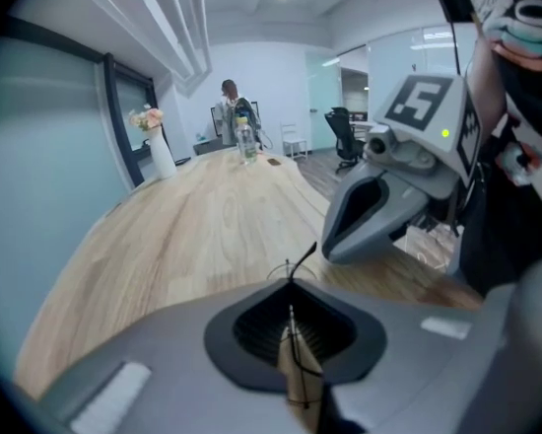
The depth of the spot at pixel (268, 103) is 258.2 cm.
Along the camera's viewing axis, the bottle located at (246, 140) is 52.7 cm out.
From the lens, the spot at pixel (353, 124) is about 210.3 cm away.
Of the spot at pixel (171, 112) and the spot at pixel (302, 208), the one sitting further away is the spot at pixel (171, 112).
